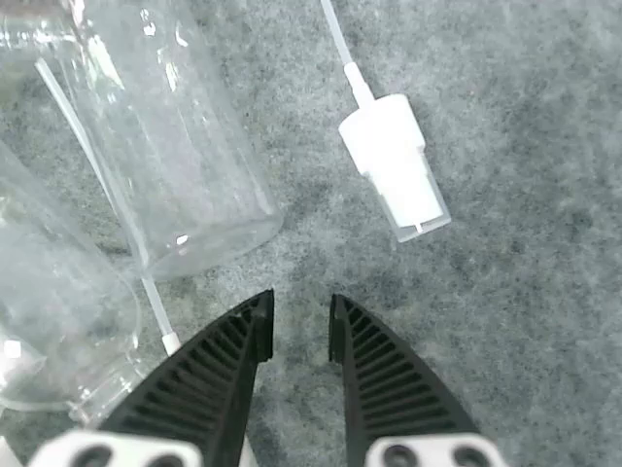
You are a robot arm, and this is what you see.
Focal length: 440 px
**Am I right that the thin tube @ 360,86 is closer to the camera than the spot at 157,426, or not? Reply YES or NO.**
NO

